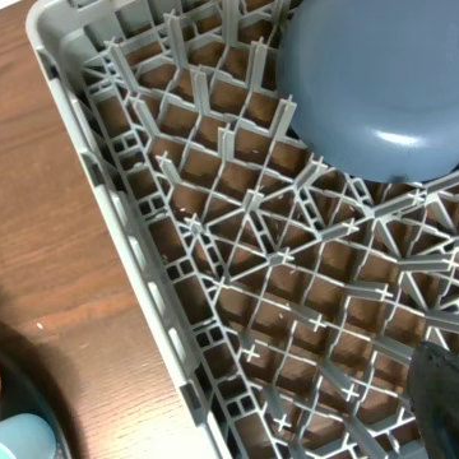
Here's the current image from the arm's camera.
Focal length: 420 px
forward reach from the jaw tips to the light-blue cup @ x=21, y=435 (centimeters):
16.3
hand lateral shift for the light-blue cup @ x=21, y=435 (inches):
5.7 to the left
